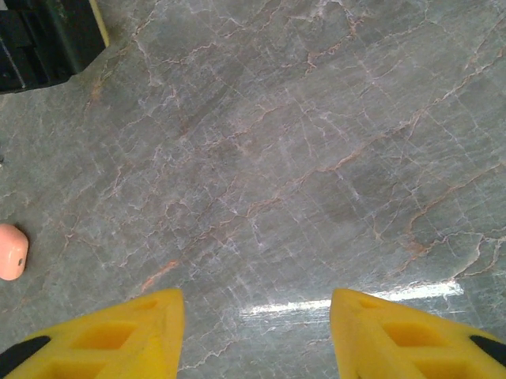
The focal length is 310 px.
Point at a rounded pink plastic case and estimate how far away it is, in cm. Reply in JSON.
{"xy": [11, 251], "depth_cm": 32.6}
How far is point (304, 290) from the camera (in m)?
0.224
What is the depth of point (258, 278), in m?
0.237
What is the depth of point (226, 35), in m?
0.220
